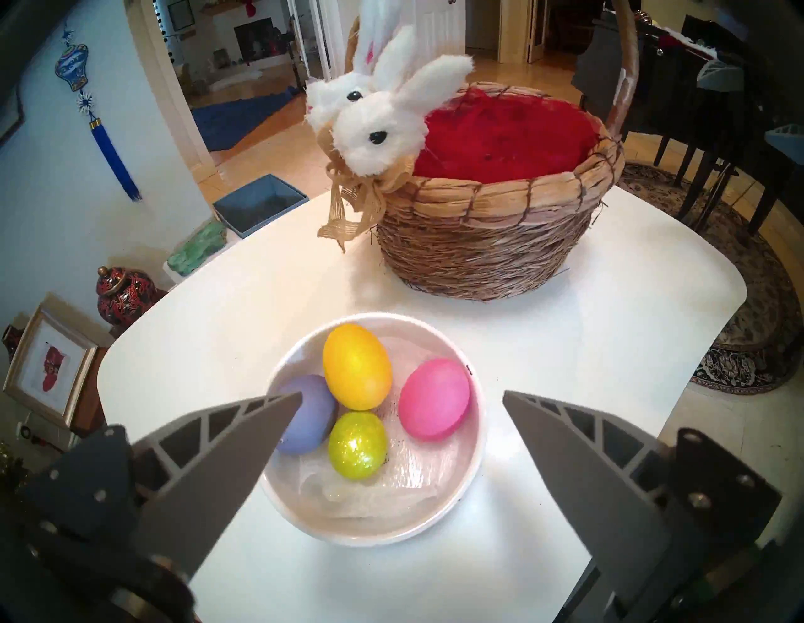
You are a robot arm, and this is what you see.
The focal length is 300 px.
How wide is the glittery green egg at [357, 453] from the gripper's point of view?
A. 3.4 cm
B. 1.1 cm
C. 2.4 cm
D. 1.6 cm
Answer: A. 3.4 cm
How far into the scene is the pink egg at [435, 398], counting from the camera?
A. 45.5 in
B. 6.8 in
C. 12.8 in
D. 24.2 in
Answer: B. 6.8 in
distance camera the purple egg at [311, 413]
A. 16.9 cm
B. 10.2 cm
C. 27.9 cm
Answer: A. 16.9 cm
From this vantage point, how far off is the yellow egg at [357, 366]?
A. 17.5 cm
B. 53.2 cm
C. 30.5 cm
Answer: A. 17.5 cm
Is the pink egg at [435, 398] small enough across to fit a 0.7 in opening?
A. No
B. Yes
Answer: A. No
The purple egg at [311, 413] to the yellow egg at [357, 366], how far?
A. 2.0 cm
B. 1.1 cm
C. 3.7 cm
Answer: C. 3.7 cm
